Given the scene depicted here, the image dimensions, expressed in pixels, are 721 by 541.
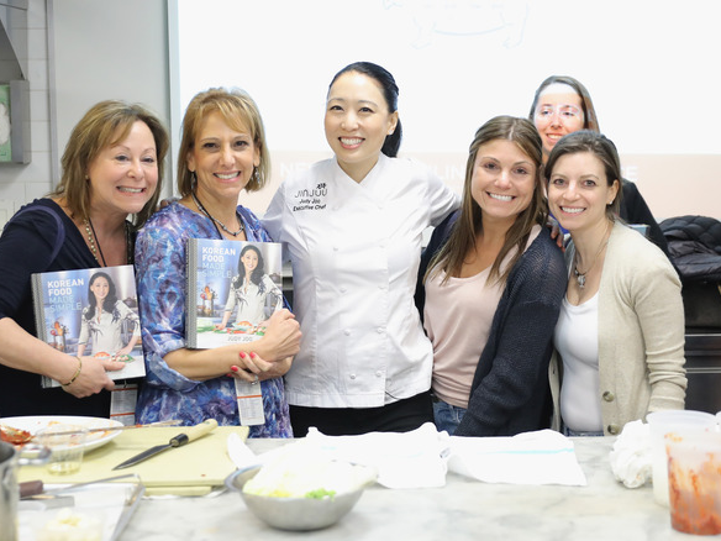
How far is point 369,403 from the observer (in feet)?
7.12

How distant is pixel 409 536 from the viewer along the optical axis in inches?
46.0

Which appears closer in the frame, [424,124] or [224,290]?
[224,290]

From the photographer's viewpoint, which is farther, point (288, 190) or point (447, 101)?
point (447, 101)

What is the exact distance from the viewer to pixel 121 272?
6.08ft

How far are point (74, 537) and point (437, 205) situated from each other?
5.05ft

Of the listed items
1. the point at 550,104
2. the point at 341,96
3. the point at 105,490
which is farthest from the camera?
the point at 550,104

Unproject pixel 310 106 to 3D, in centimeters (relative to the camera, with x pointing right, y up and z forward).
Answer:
(-21, 70, 362)

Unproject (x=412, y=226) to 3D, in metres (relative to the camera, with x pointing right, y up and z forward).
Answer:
(0.14, 0.12, 2.28)

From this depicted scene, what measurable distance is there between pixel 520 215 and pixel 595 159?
0.26 m

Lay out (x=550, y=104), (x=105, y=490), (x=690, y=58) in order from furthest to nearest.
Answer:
(x=690, y=58), (x=550, y=104), (x=105, y=490)

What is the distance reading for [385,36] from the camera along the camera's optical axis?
3585mm

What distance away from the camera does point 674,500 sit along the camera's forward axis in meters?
1.18

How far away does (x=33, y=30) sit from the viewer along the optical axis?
3.52 metres

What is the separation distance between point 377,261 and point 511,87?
171cm

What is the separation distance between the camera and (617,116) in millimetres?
3594

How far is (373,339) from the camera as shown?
219 cm

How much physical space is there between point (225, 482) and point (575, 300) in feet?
3.73

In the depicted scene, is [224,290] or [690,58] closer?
[224,290]

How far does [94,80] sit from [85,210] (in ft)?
5.76

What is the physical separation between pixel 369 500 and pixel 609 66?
9.14 feet

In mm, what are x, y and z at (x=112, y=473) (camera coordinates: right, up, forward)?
(-406, -333, 1399)

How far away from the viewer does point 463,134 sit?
3.63m
